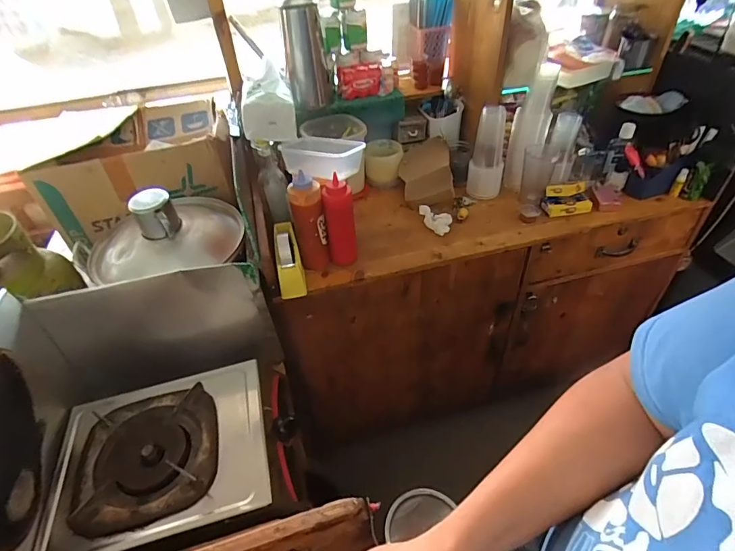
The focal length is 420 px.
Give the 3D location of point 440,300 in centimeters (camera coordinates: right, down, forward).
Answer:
(18.6, 6.3, 107.6)

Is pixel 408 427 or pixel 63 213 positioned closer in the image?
pixel 63 213

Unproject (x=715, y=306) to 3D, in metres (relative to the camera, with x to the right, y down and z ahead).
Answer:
(0.259, 0.023, 0.314)

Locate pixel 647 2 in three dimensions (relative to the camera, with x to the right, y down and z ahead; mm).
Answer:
(753, -735, 1133)

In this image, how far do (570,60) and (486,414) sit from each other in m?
1.04

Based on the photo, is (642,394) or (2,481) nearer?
(642,394)

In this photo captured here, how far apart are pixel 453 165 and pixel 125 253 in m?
0.85

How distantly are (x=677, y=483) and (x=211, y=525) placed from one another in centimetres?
60.2

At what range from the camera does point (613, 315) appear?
4.457 ft

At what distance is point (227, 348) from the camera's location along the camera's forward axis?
89.3 cm

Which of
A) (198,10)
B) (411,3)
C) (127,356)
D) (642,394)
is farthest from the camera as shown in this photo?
(411,3)

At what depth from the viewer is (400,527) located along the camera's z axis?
596mm

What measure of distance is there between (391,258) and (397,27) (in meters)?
0.73

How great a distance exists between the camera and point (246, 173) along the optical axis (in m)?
1.02

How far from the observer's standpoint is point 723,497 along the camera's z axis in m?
0.20

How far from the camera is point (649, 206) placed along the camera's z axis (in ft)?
3.64

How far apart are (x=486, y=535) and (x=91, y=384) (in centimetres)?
80.1

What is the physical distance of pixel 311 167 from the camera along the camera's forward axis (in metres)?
0.93

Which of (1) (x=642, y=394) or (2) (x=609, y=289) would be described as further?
(2) (x=609, y=289)

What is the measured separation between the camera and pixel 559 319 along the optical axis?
51.01 inches

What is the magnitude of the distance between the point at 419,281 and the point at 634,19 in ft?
2.96

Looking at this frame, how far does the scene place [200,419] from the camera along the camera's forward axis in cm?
72.4

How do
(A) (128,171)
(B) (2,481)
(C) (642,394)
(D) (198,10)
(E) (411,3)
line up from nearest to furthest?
(C) (642,394), (B) (2,481), (A) (128,171), (D) (198,10), (E) (411,3)
